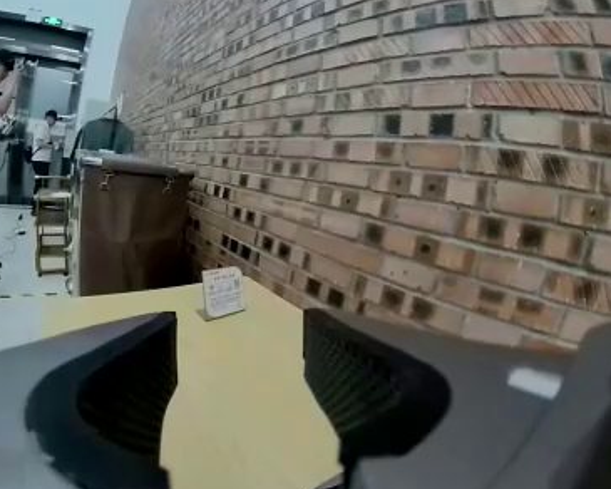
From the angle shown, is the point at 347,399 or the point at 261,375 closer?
the point at 347,399

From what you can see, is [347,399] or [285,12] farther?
[285,12]

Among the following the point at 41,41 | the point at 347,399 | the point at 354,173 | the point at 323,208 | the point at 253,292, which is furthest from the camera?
the point at 41,41

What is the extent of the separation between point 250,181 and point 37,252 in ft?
6.887

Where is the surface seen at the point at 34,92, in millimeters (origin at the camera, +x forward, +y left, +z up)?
(2019, 4213, 2219)

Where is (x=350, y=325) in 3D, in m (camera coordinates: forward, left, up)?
(0.093, -0.016, -0.029)

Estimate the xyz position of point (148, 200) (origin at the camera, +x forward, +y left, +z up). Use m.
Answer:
(0.760, 0.545, 0.138)

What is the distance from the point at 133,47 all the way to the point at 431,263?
359.9 centimetres

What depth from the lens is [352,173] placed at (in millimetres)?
585

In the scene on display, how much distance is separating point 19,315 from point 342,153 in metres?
2.015

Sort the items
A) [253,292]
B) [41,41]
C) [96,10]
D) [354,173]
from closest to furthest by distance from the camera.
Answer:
[354,173] < [253,292] < [41,41] < [96,10]

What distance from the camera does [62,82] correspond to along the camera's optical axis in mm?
2288

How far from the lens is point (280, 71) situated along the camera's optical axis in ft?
2.195

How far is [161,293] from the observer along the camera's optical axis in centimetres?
61.1

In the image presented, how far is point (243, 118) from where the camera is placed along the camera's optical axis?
0.800m

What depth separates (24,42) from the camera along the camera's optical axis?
1503 mm

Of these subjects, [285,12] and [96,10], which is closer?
[285,12]

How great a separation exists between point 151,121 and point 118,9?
3719 mm

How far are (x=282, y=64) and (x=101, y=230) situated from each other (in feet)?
2.722

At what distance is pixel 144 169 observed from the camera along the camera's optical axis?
703 mm

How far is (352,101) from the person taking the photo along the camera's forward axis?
55.1 centimetres

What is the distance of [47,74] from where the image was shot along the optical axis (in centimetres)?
204.6

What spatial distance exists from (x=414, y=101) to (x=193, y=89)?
107.9 centimetres
